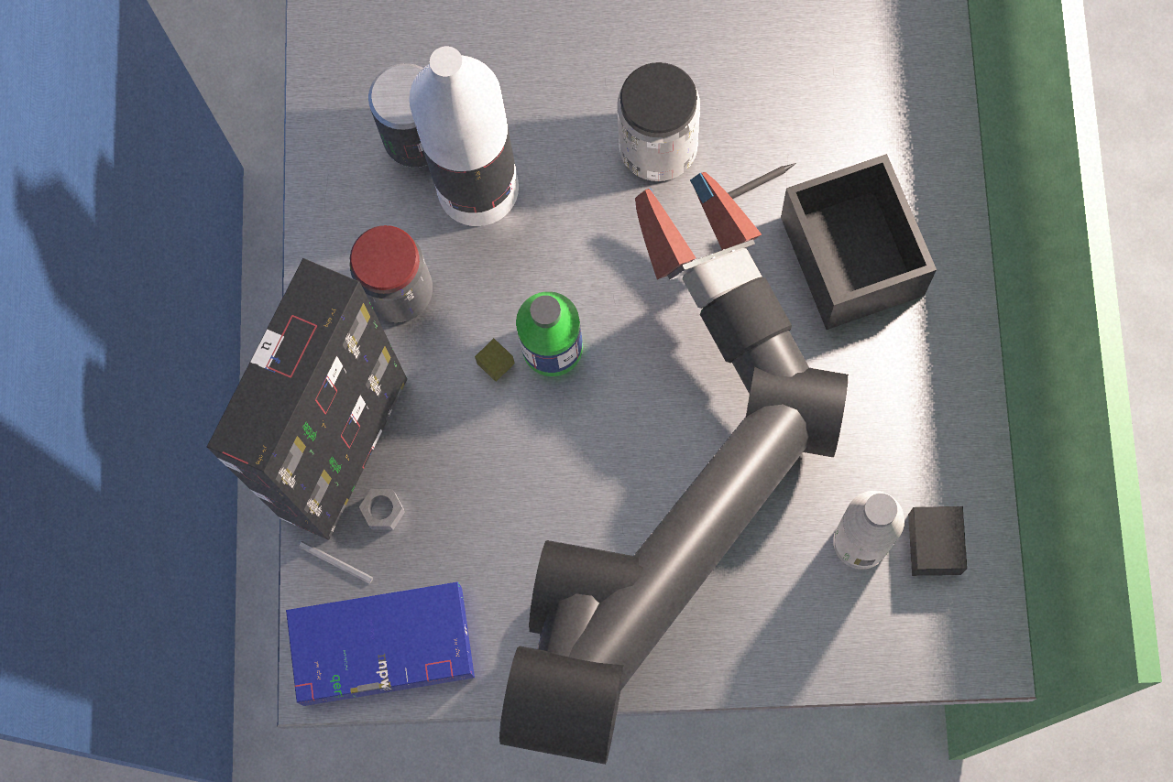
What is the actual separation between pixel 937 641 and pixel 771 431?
285mm

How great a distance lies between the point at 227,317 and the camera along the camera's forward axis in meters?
2.668

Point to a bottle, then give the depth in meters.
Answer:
[465,137], 1.704 meters

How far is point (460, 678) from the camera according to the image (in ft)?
5.876

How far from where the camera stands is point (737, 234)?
182.0cm

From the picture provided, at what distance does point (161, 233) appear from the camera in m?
2.309

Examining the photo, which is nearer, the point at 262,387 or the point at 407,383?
the point at 262,387

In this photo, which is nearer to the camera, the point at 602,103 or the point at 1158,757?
the point at 602,103

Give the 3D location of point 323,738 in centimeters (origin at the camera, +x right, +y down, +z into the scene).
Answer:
(-37.8, 49.9, 258.6)

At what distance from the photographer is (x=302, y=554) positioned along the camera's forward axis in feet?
6.042

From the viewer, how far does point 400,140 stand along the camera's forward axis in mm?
1875

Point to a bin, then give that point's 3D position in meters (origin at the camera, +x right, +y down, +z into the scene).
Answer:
(857, 241), at (0.287, -0.159, 1.906)

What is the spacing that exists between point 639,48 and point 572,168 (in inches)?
6.23

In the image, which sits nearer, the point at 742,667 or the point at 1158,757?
the point at 742,667

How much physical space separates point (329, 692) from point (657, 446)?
414mm

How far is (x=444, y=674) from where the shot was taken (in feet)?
5.792

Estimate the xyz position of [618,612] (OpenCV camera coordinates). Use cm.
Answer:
(2.7, 19.2, 156.6)

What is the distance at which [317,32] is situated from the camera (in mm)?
1996

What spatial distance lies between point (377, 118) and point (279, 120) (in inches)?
40.86
